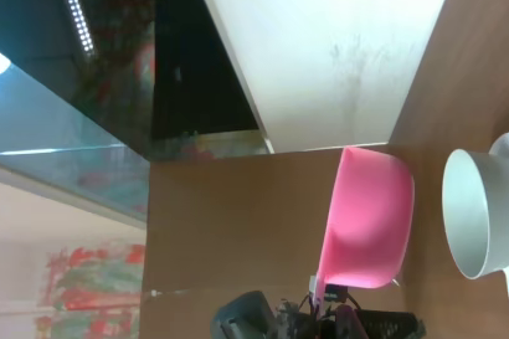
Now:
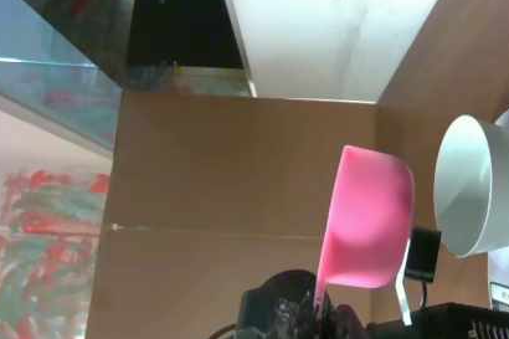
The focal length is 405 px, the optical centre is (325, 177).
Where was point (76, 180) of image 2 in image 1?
[113, 253]
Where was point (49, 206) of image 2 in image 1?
[88, 282]
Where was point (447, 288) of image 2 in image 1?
[478, 314]
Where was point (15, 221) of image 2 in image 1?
[58, 300]
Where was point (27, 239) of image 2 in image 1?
[71, 316]
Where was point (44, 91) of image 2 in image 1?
[77, 173]
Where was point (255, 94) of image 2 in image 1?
[272, 151]
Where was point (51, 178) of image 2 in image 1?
[89, 254]
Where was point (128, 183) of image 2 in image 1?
[162, 249]
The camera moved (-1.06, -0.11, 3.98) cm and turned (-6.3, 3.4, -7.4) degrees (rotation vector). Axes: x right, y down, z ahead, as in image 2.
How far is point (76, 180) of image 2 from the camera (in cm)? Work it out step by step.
Match in image 1: (113, 253)
Lens distortion: small
Without the rotation = (113, 253) rotated by (6.3, -3.4, 7.4) degrees = (79, 180)
Parallax in x = 79 − 76 = 3 px, too small to triangulate
Depth ≈ 220.7 cm
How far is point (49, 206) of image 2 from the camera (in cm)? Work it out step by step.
Match in image 1: (88, 282)
Lens distortion: small
Without the rotation = (88, 282) rotated by (6.3, -3.4, 7.4) degrees = (50, 206)
Parallax in x = 50 − 49 = 1 px, too small to triangulate
Depth ≈ 218.1 cm
